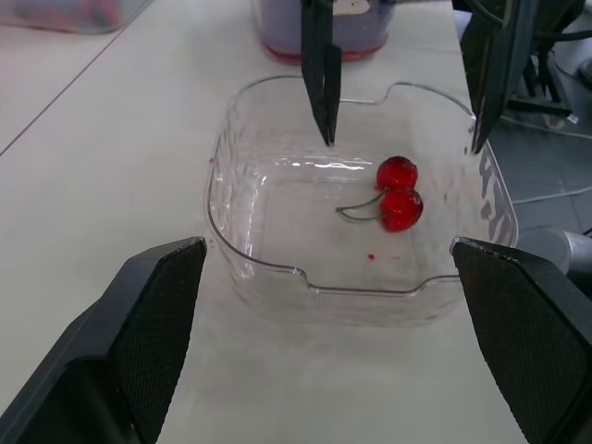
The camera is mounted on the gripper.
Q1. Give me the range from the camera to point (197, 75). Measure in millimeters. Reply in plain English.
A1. The depth of point (197, 75) is 369 mm.

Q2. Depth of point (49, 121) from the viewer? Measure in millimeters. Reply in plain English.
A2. Along the camera's viewing axis, point (49, 121) is 319 mm out.

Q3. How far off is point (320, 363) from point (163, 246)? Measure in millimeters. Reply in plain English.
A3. A string stretched from point (163, 246) to point (320, 363) would measure 147 mm.

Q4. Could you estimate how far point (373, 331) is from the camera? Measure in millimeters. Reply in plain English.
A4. The estimated depth of point (373, 331) from the camera is 218 mm.

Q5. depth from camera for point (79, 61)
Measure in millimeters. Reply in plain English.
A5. The distance from the camera to point (79, 61) is 376 mm.

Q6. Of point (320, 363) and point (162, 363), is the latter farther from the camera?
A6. no

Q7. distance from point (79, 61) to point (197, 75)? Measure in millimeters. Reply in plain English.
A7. distance from point (79, 61) to point (197, 75) is roughly 128 mm

